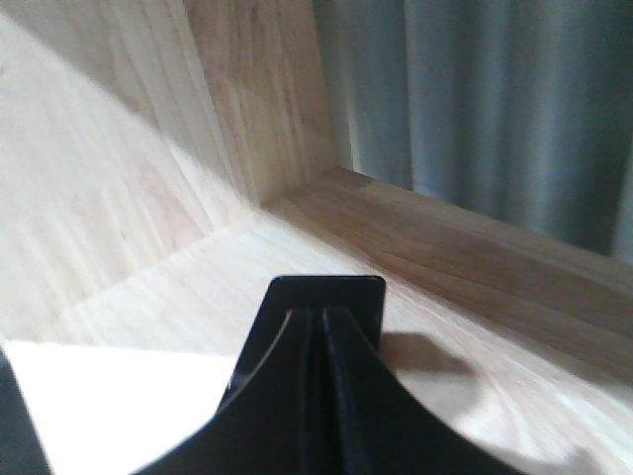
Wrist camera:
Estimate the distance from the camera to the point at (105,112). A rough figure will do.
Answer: 31 cm
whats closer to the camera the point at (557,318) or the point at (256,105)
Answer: the point at (557,318)
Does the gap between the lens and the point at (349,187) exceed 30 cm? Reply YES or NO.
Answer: YES
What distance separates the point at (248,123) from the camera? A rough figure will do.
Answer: 38 cm
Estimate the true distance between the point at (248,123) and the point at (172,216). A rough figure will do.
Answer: 9 cm
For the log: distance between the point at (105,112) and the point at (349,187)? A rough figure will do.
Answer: 20 cm
